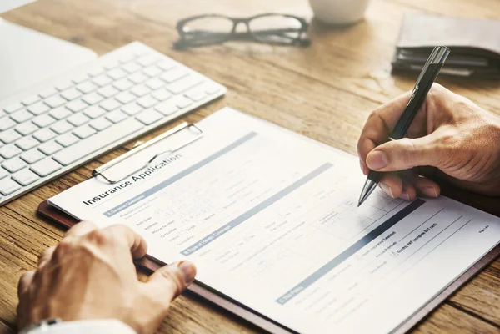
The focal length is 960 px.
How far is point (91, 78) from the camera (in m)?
0.866
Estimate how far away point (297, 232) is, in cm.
68.5
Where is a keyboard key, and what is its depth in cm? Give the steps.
Position in the image: (97, 142)
Edges: (56, 160), (141, 123)
Size in the image = √((141 - 56)² + (160 - 123)²) = 93 px
Actual size ≈ 7.6 cm
Depth = focal length · actual size / size in the image = 960 · 7.6 / 93 = 78.5 cm
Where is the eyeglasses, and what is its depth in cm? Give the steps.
Position in the image: (253, 32)
Edges: (178, 32), (308, 27)
Size in the image = √((308 - 178)² + (32 - 27)²) = 130 px
Actual size ≈ 13.1 cm
Depth = focal length · actual size / size in the image = 960 · 13.1 / 130 = 96.7 cm
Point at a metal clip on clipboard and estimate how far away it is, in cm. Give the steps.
Position in the image: (145, 146)
Edges: (92, 176), (199, 128)
Size in the image = √((199 - 92)² + (176 - 128)²) = 117 px
Actual size ≈ 9.5 cm
Depth = focal length · actual size / size in the image = 960 · 9.5 / 117 = 77.9 cm
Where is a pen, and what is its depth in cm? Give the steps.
Position in the image: (411, 109)
Edges: (359, 204), (442, 46)
Size in the image = √((442 - 359)² + (204 - 46)²) = 178 px
Actual size ≈ 13.6 cm
Depth = focal length · actual size / size in the image = 960 · 13.6 / 178 = 73.3 cm
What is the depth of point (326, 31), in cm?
97.8
